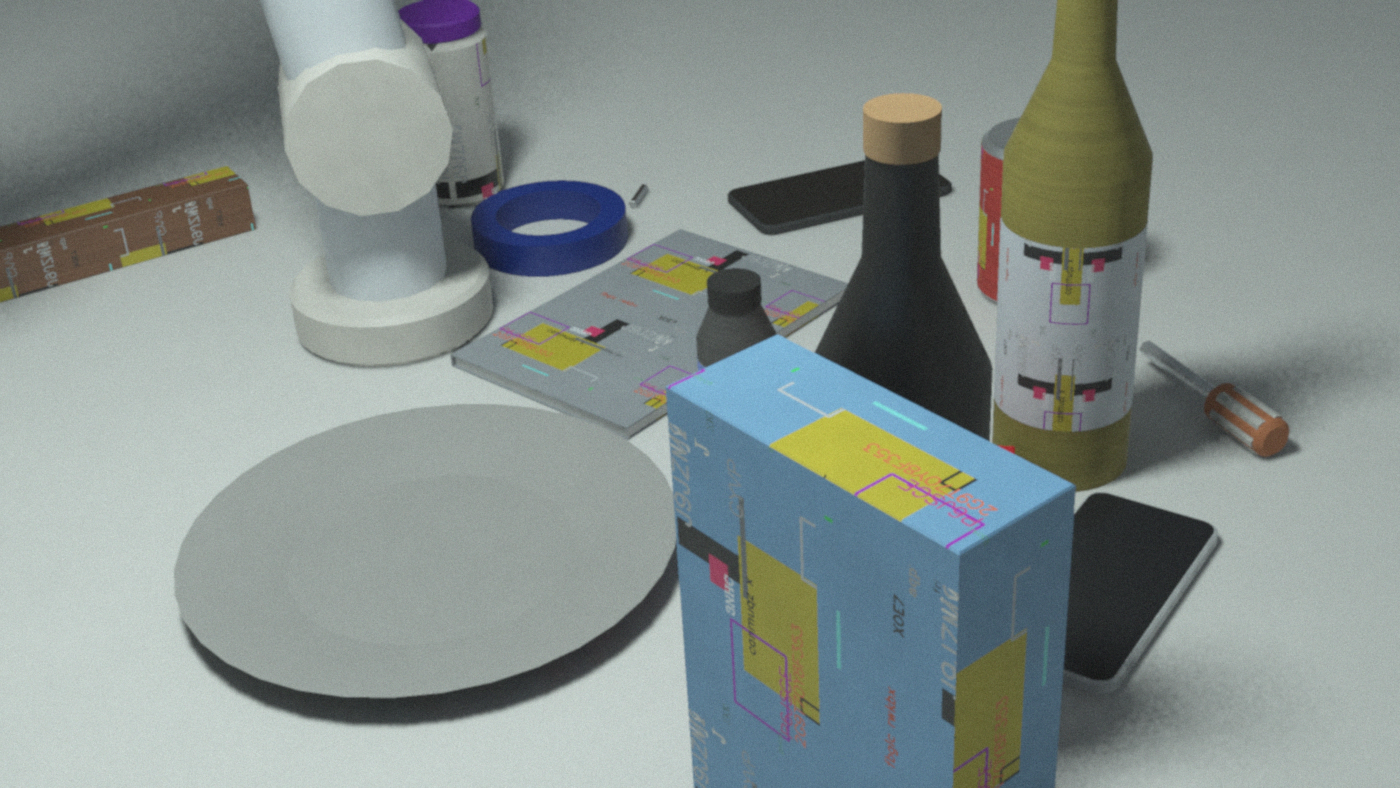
Operator: Can you see whether the book near column 634, row 331 or point column 965, row 396 is farther from the camera?
Robot: The book near column 634, row 331, I'd say.
Operator: What's the range from the camera to the phone near column 806, row 199, in cm? A rough figure will do.
Robot: It's roughly 131 cm from the lens.
Operator: Which is closer: point column 1068, row 506, the jar near column 461, row 96?
Robot: It looks like point column 1068, row 506 is nearer.
Operator: For this image, determine the depth of point column 772, row 67. Use cm. A rough figure will do.
Robot: About 157 cm.
Operator: Range to point column 1161, row 564, in cm? A rough figure will do.
Robot: Maybe 90 cm.
Operator: distance camera point column 226, row 334
Use cm. A rough figure will do.
Robot: Its depth is about 119 cm.
Operator: Looking at this photo, what's the depth of point column 1, row 658, in cm? A rough figure will do.
Robot: Its depth is about 90 cm.
